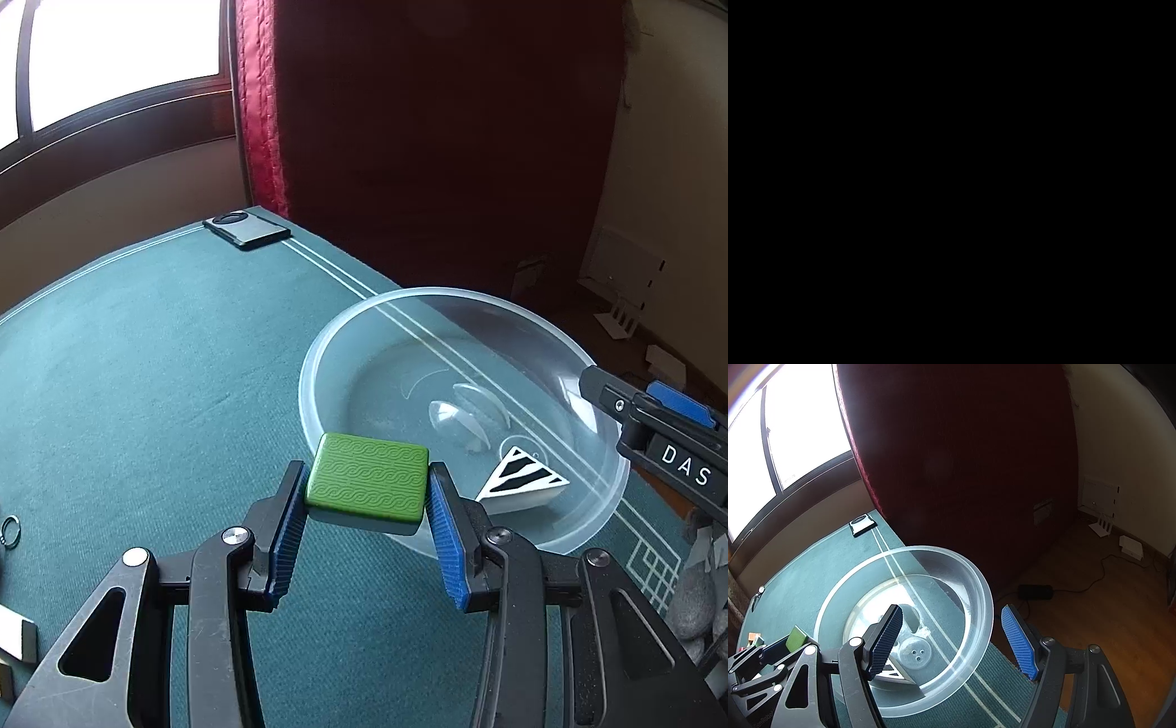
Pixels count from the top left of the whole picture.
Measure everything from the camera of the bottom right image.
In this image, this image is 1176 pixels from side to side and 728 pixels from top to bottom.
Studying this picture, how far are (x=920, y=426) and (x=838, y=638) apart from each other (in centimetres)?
59.4

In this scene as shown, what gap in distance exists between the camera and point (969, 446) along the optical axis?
1.796ft

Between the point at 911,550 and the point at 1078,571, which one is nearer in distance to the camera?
the point at 911,550

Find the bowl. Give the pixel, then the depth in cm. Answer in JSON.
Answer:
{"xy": [980, 577], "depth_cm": 18.1}

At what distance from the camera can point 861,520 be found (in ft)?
1.630

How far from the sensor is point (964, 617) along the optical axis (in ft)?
0.602

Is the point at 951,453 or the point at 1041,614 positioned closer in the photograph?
the point at 951,453

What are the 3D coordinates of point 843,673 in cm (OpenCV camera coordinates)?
(-4.4, 4.5, 4.8)

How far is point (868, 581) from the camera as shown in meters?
0.245

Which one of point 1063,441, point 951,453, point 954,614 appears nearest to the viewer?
point 954,614

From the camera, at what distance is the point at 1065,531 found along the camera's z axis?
1.292 metres

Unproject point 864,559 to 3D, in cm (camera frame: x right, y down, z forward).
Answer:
(-18.0, -0.3, 31.7)

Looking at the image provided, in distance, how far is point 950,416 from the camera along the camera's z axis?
1.488 ft

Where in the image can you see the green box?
(796, 638)

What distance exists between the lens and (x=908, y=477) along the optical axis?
1.615ft

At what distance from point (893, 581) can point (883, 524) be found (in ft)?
0.805

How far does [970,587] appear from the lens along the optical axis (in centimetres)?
18.6

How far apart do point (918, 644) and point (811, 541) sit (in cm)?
76.4

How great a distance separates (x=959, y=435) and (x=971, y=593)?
0.590 m
